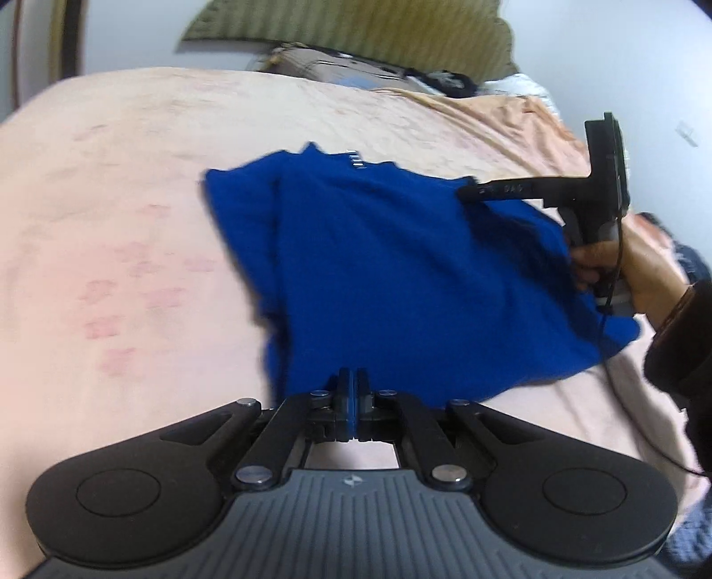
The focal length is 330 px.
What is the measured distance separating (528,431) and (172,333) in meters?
0.17

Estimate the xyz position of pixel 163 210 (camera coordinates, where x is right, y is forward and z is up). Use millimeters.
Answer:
(-140, 215, 64)

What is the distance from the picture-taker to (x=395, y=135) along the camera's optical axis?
464mm

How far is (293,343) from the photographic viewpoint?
16.5 cm

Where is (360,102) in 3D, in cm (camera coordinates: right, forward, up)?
(1.6, 54.5, 36.0)

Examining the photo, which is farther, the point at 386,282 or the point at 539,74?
the point at 539,74

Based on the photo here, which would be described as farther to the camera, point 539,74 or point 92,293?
point 539,74

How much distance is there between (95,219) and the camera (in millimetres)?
187

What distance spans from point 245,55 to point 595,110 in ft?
6.82

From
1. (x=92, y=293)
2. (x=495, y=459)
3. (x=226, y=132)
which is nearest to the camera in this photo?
(x=495, y=459)

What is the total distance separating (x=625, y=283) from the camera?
0.24 meters

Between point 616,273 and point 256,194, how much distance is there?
0.32 m

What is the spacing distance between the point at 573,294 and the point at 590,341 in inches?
2.17

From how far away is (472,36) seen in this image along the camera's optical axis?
4.388ft

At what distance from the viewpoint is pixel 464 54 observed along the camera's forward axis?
1428 millimetres

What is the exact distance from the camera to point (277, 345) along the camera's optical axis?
17.3 centimetres

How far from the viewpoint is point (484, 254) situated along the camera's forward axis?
27.3 cm

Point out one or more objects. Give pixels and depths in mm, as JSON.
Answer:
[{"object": "blue garment", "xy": [401, 276], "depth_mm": 222}, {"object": "pink bedsheet", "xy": [111, 223], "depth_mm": 191}, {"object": "small white label", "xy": [356, 161], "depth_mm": 341}]
